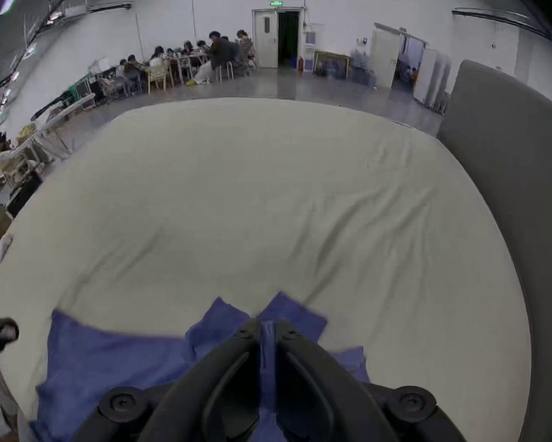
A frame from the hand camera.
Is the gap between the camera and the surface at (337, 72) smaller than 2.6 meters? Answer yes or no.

no

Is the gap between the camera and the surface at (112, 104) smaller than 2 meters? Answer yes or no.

no

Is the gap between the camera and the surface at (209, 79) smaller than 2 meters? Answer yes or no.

no

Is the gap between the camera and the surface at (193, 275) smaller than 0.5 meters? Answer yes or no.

yes

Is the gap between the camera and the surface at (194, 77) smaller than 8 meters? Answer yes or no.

yes

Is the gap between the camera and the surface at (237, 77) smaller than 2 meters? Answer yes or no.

no

